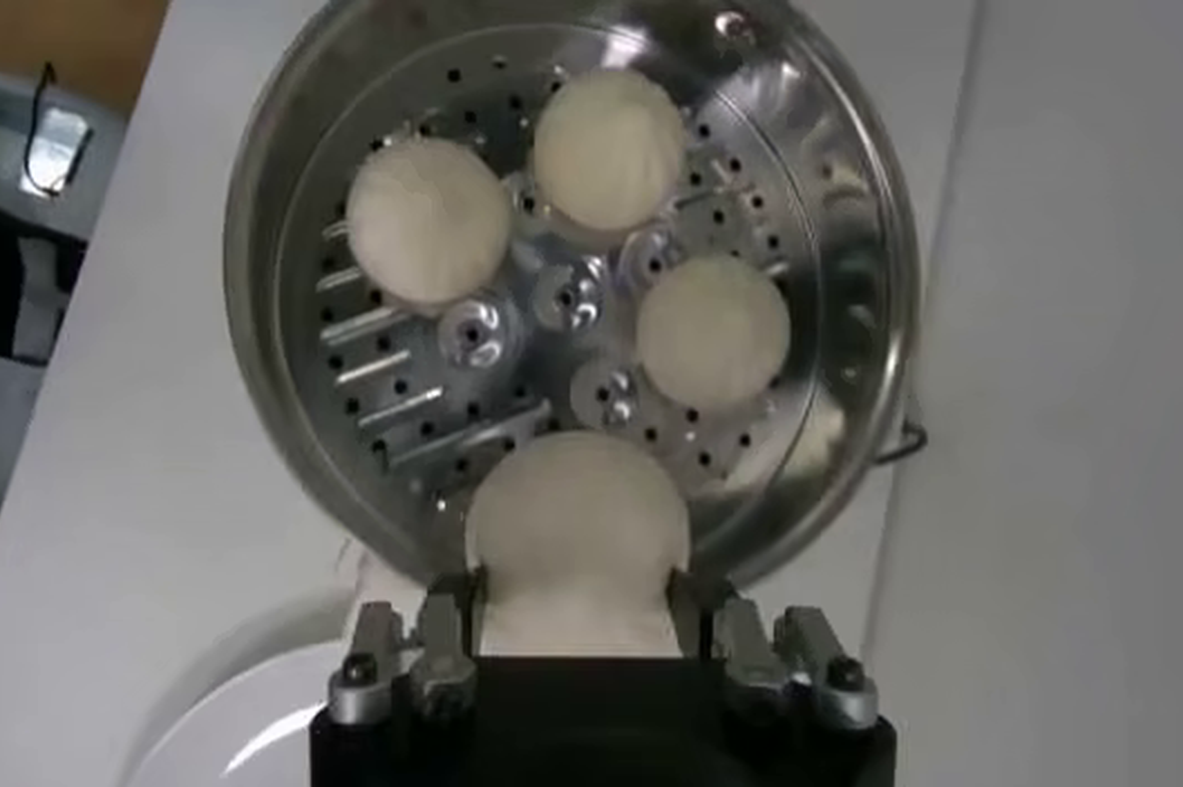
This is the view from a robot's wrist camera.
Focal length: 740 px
depth reading for the plate at <224, 772>: 0.451 metres
the off-white bun at <611, 124> grip opening: 0.072 metres
